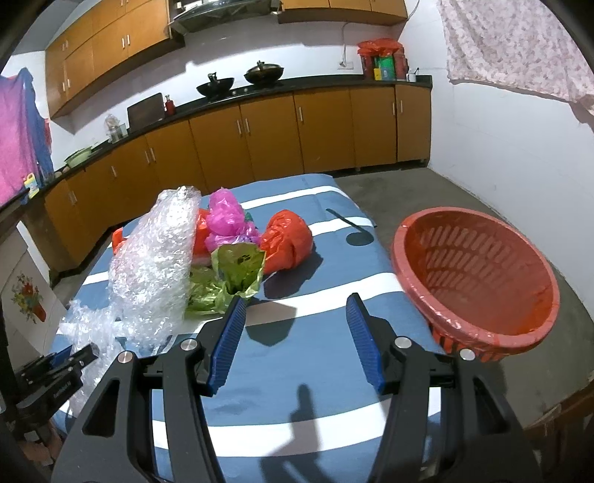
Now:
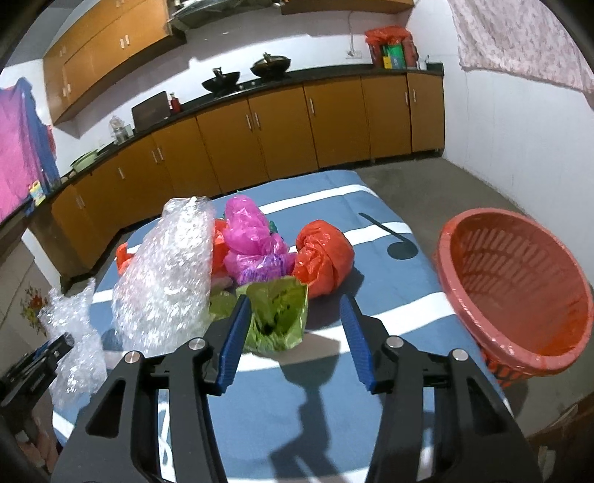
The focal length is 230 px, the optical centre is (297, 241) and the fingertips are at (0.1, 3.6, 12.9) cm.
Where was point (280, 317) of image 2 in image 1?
[245, 281]
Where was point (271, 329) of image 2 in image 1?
[237, 290]
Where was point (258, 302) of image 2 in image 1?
[227, 263]
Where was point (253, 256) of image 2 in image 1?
[229, 237]
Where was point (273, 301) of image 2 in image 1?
[238, 262]
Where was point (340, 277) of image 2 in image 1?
[299, 255]
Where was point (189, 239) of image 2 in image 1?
[178, 219]
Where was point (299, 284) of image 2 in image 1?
[259, 251]
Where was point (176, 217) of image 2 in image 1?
[168, 202]
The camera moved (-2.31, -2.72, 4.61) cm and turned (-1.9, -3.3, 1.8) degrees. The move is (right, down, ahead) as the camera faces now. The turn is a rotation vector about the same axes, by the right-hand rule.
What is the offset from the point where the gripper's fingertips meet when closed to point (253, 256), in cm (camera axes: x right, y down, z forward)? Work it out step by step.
In image 1: (229, 237)
Lens distortion: small
With the camera's turn undone = (229, 237) rotated by (1.9, 3.3, -1.8) degrees = (243, 231)
Parallax in y = 231 − 256 = -25 px
Pixels from centre = 231 − 241 = -10 px
Depth = (focal length × move down − pixels from centre × move ahead) ÷ parallax = (230 × (-2.72) − (-10) × 4.61) ÷ (-25) = (-625.6 − (-46.1)) ÷ (-25) = -579.5 ÷ (-25) = 23.2 cm
Right of the camera = (x − centre x) × depth ÷ focal length = (253 − 297) × 23.2 ÷ 230 = -4.4 cm
Down from the camera = (y − centre y) × depth ÷ focal length = (256 − 241) × 23.2 ÷ 230 = 1.5 cm
From the fingertips = (right, down, depth) − fingertips = (-4.4, 1.5, 23.2) − (0.1, 3.6, 12.9) = (-4.5, -2.1, 10.3) cm
Would the fingertips close on that exact spot? no
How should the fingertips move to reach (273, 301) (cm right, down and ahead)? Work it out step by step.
In image 1: (238, 262)
Lens distortion: small
With the camera's turn undone = (238, 262) rotated by (1.9, 3.3, -1.8) degrees = (253, 256)
Parallax in y = 256 − 301 = -45 px
Pixels from centre = 256 − 241 = 15 px
Depth = (focal length × move down − pixels from centre × move ahead) ÷ parallax = (230 × (-2.72) − 15 × 4.61) ÷ (-45) = (-625.6 − 69.15) ÷ (-45) = -694.75 ÷ (-45) = 15.4 cm
Right of the camera = (x − centre x) × depth ÷ focal length = (273 − 297) × 15.4 ÷ 230 = -1.6 cm
Down from the camera = (y − centre y) × depth ÷ focal length = (301 − 241) × 15.4 ÷ 230 = 4.0 cm
From the fingertips = (right, down, depth) − fingertips = (-1.6, 4.0, 15.4) − (0.1, 3.6, 12.9) = (-1.7, 0.4, 2.5) cm
Would the fingertips close on that exact spot? no
